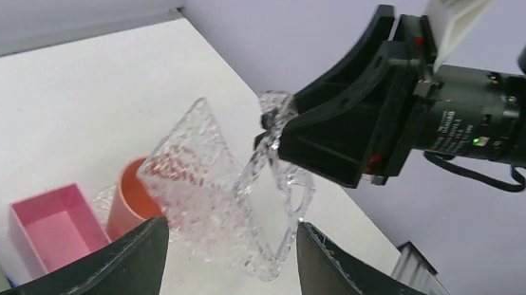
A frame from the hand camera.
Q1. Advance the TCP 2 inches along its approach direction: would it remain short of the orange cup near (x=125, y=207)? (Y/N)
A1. Y

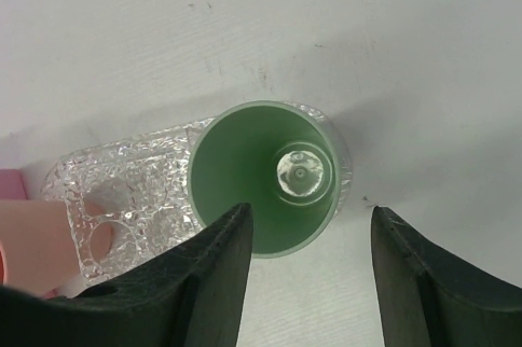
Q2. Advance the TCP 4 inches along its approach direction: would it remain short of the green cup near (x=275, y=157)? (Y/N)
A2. Y

